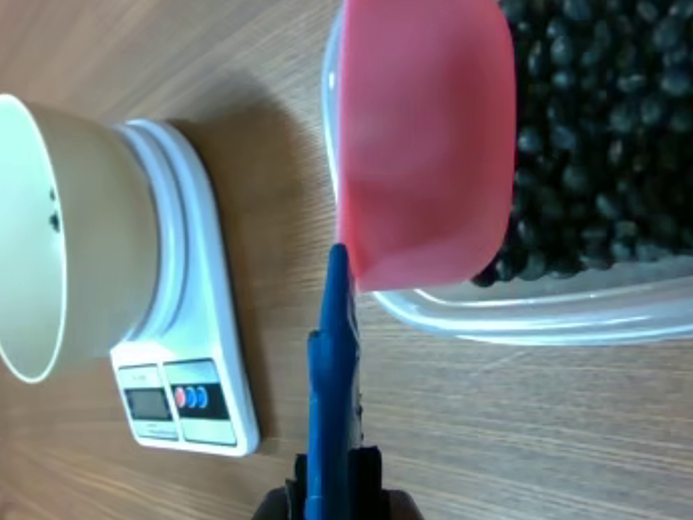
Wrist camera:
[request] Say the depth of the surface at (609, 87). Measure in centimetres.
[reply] 19 cm
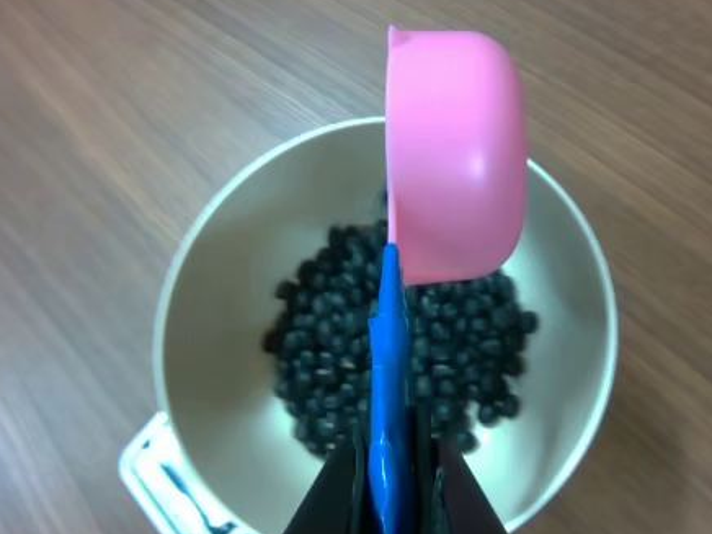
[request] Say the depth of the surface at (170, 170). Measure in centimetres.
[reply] 37 cm
